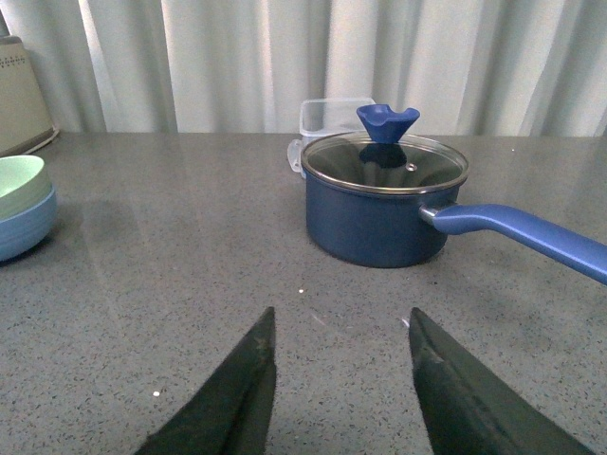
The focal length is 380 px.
From the viewpoint of this photo, the point at (x=314, y=60) is 0.716m away.
Comparing the point at (x=464, y=82) with the point at (x=227, y=308), the object at greater depth is the point at (x=464, y=82).
As far as I can tell, the point at (x=179, y=57) is 0.707m from the camera.
Measured in 3D, the distance from the point at (x=335, y=292) to the point at (x=179, y=57) is 0.590m.
Seen from the camera, the point at (x=249, y=366) lies at a depth of 0.076m.
